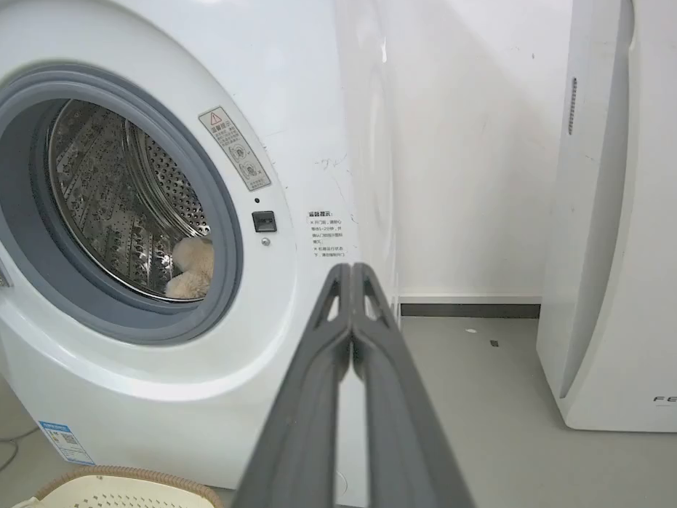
Need the farther of the spot at (x=324, y=113) and the spot at (x=14, y=295) from the camera. Tell me briefly. Answer: The spot at (x=14, y=295) is further away.
How far from the camera would you say the spot at (x=29, y=364) is? Tell me briefly. Answer: Roughly 534 millimeters.
Let me check the distance from the spot at (x=143, y=447) to the spot at (x=127, y=335). Tell me briefly. Answer: Close to 221 millimeters.
